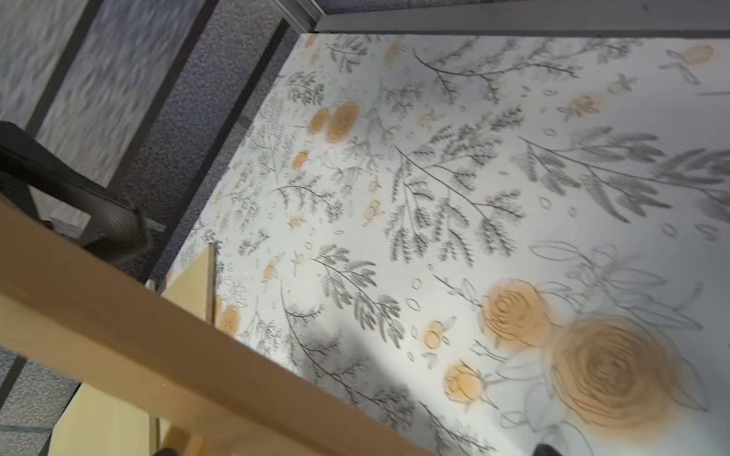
depth at point <521, 186> (centimeters):
19.0
depth difference (point <298, 329> farther than point <553, 178>) (centimeters):
7.6
direct distance point <374, 162>–point <521, 186> (centimeters):
11.6
range point <357, 388> to point <568, 376> (centimeters):
10.9
